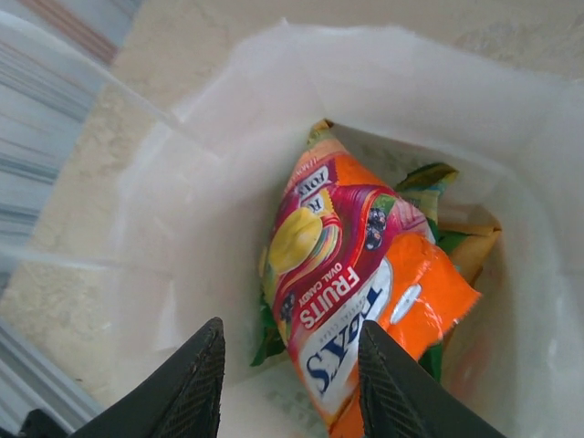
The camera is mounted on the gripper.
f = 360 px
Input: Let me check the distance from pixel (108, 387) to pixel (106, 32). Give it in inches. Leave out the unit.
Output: 20.9
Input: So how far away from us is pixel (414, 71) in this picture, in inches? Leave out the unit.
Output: 6.3
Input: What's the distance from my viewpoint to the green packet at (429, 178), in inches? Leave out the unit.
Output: 10.1
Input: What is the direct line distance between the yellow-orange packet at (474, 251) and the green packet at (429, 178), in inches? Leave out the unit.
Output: 2.3
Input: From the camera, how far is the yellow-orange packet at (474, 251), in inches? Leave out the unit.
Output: 9.8
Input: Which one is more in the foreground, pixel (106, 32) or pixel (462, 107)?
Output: pixel (462, 107)
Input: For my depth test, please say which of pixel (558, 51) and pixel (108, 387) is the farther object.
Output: pixel (108, 387)
